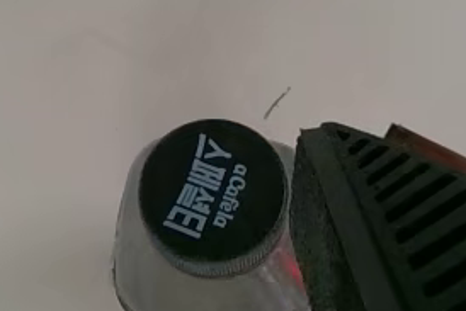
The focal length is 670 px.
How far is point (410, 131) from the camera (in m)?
0.339
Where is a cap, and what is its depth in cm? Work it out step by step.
Pixel: (213, 180)
Opposite edges: (213, 119), (213, 276)
Apparent size = 276 - 119 = 157 px
True size: about 4.1 cm
Distance from the camera = focal length * true size / apparent size = 670 * 4.1 / 157 = 17.5 cm
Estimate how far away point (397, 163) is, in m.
0.106
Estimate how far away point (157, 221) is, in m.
0.170
